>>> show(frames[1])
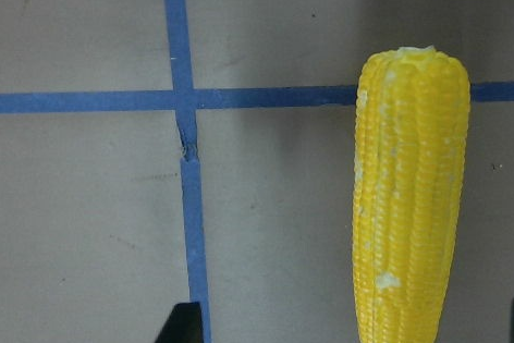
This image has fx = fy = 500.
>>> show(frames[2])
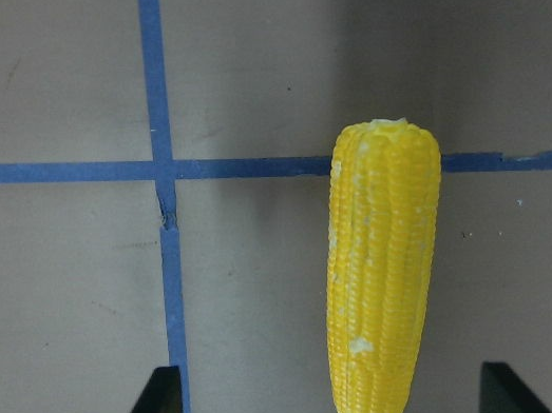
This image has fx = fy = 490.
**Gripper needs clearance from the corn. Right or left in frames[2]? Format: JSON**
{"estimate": "left"}

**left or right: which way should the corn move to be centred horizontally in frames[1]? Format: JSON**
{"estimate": "left"}

